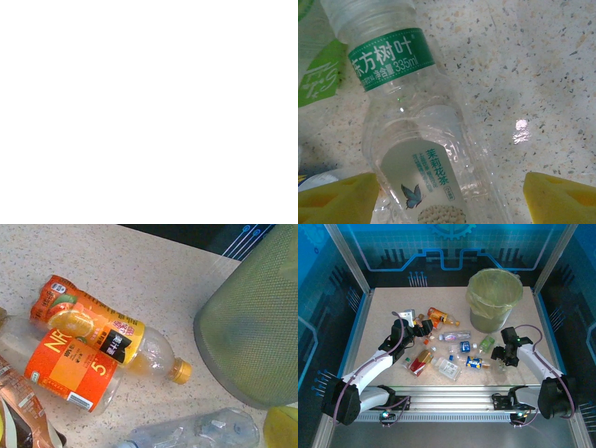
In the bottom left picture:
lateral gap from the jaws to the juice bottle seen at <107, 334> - Left: 2.7cm
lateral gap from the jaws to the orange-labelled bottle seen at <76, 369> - Left: 5.2cm
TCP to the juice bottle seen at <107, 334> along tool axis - 19.1cm
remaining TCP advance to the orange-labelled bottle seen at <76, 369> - 13.3cm
